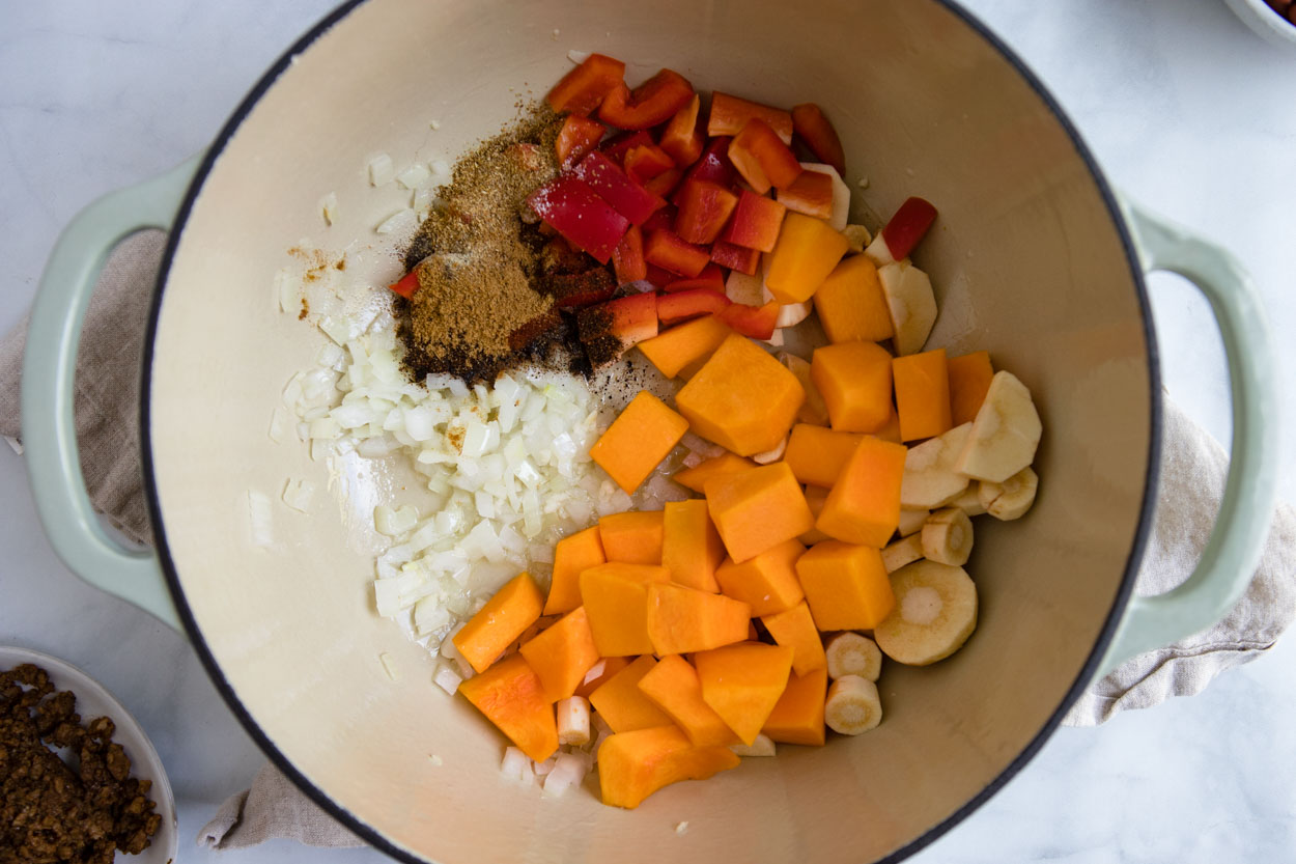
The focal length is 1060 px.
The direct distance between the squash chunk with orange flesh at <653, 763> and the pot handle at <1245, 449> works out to 0.187 meters.
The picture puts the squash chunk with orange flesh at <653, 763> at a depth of 0.328 meters.
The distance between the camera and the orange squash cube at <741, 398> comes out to 0.337 meters.
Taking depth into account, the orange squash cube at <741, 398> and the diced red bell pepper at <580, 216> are 0.078 meters apart.
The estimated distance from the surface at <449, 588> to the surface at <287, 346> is 0.095 meters.
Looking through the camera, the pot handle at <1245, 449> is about 0.255 meters away.
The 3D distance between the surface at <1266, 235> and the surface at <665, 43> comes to 0.218 meters.
